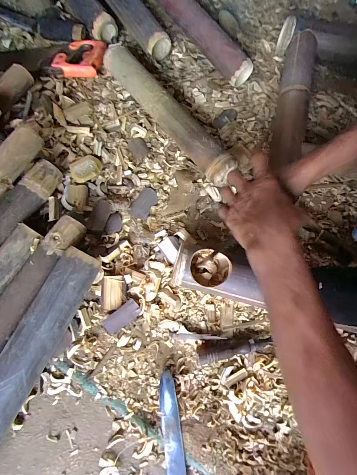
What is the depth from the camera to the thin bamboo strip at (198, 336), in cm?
46.1
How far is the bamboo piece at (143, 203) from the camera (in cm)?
53.4
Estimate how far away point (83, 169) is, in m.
0.532
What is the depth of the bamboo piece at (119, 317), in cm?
46.6
